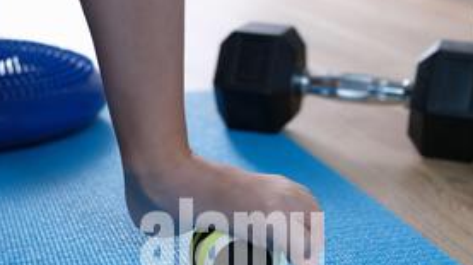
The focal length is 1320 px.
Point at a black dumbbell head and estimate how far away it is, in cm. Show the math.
Location: (456, 101)
Edge pixels: (443, 158), (472, 43)
Size in pixels = √((472 − 443)² + (158 − 43)²) = 119 px
Physical size ≈ 11.6 cm
Distance = focal length × physical size / size in pixels = 1320 × 11.6 / 119 = 128.7 cm
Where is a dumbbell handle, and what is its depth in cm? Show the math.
Location: (356, 88)
Edge pixels: (294, 82), (410, 93)
Size in pixels = √((410 − 294)² + (93 − 82)²) = 117 px
Physical size ≈ 12.0 cm
Distance = focal length × physical size / size in pixels = 1320 × 12.0 / 117 = 135.4 cm
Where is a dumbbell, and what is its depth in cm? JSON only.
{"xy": [431, 96], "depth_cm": 130.2}
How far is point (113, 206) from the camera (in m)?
1.202
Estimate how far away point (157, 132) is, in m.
1.018
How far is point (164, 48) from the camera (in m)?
1.003
